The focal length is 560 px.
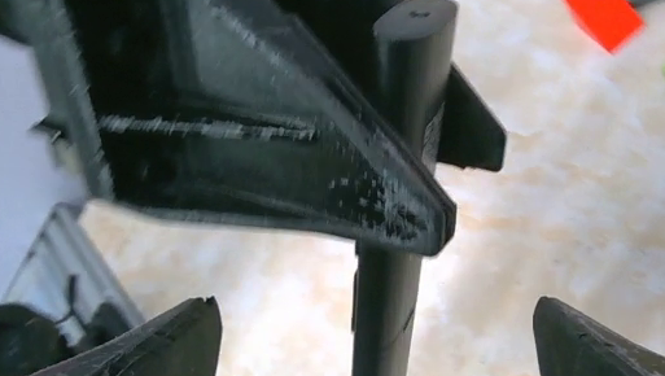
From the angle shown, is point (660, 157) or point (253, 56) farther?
point (660, 157)

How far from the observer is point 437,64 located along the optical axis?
0.120 metres

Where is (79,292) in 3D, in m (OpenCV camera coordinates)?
(-0.273, 0.115, 0.629)

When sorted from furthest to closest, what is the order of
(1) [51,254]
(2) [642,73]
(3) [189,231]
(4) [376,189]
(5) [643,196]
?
(1) [51,254], (3) [189,231], (2) [642,73], (5) [643,196], (4) [376,189]

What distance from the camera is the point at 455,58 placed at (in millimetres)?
409

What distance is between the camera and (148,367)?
10.5cm

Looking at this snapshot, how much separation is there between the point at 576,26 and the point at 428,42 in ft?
0.934

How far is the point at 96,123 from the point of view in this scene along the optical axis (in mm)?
133

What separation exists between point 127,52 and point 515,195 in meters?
0.265

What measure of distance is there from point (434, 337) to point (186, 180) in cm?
24.3

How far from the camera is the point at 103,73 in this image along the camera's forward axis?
0.130 metres

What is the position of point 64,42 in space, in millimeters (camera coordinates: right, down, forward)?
(-56, -30, 126)

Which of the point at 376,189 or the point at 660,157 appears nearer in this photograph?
the point at 376,189

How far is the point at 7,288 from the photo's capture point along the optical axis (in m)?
0.746

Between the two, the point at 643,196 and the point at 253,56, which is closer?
the point at 253,56

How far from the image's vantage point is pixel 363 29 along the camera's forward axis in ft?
0.482

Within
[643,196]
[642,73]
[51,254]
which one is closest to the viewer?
[643,196]

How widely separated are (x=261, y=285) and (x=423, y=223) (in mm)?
358

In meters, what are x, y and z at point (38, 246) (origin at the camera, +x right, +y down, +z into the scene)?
(-0.366, 0.075, 0.733)

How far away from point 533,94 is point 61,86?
0.297 m

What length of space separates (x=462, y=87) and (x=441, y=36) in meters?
0.028

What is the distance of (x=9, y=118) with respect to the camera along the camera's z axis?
2.199 feet

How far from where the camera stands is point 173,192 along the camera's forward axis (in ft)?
0.467
